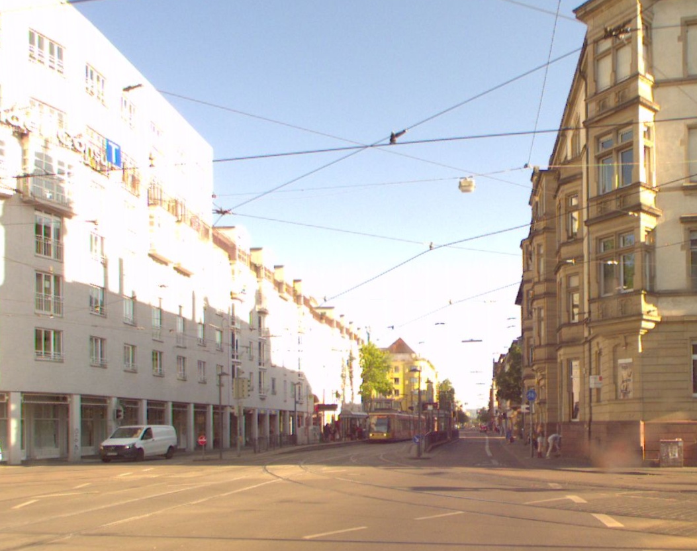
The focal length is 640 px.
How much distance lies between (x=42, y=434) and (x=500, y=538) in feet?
115

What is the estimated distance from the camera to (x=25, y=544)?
28.8 feet

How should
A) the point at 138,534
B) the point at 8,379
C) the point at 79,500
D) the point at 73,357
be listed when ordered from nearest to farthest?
the point at 138,534
the point at 79,500
the point at 8,379
the point at 73,357

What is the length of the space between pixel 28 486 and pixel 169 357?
2736 cm

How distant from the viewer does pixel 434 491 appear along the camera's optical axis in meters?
14.2

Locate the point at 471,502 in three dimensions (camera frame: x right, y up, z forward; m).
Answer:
(2.41, -4.36, 11.97)

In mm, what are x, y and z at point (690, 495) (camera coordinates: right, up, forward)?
(7331, -4514, 12288)

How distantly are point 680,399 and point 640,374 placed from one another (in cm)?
169

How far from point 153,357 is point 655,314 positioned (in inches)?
1243

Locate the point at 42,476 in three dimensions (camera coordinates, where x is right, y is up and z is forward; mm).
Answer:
(-9608, -6387, 21383)

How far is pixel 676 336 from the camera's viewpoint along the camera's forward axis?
72.8ft

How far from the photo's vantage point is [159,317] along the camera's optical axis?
147ft

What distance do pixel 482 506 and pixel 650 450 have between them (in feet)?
45.0

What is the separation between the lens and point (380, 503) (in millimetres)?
11991

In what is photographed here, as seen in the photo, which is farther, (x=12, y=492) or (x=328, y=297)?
(x=328, y=297)

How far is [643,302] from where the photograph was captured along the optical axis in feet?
72.8

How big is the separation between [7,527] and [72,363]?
2644 cm

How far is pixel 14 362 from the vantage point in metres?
33.1

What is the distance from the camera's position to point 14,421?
32.5m

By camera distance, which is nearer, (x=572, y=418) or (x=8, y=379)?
(x=572, y=418)

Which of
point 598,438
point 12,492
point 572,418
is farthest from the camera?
point 572,418

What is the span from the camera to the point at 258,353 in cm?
6186

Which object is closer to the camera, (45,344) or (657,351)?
(657,351)
